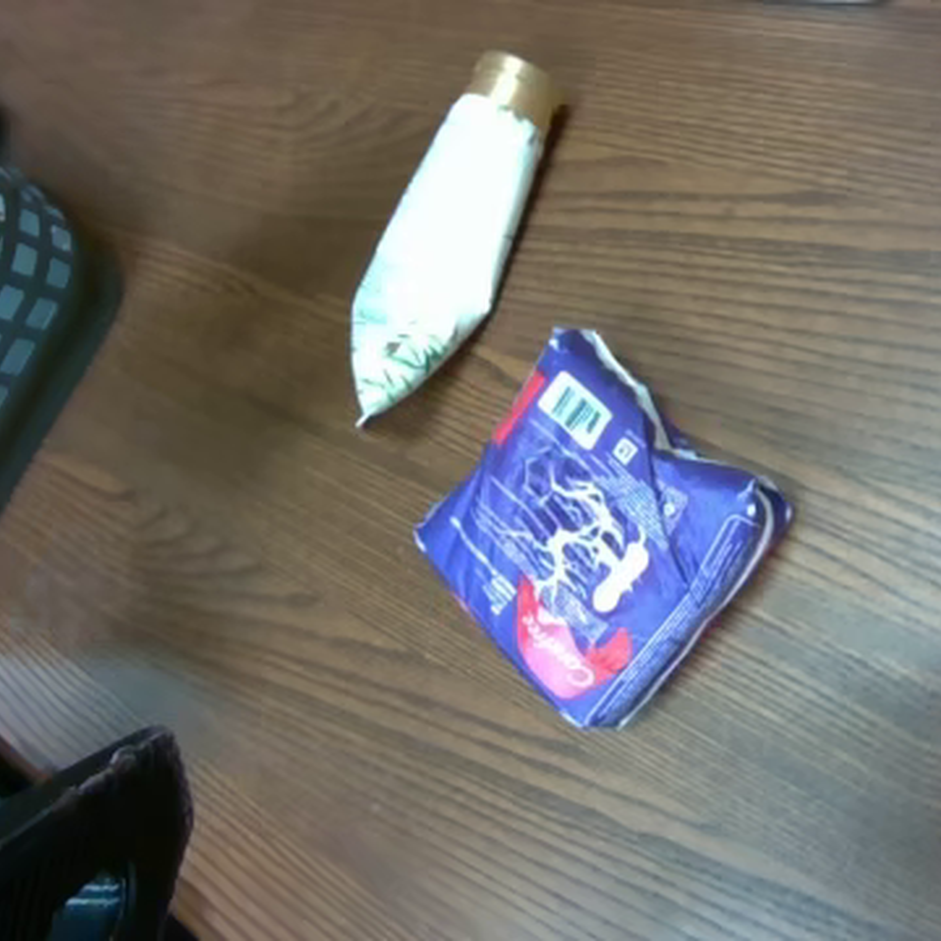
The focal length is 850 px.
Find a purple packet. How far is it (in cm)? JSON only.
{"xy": [599, 537], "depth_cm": 34.3}
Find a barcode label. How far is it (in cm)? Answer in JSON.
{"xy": [576, 409], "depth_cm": 35.9}
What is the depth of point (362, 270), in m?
0.51
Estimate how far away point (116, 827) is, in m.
0.08
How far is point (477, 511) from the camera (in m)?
0.37
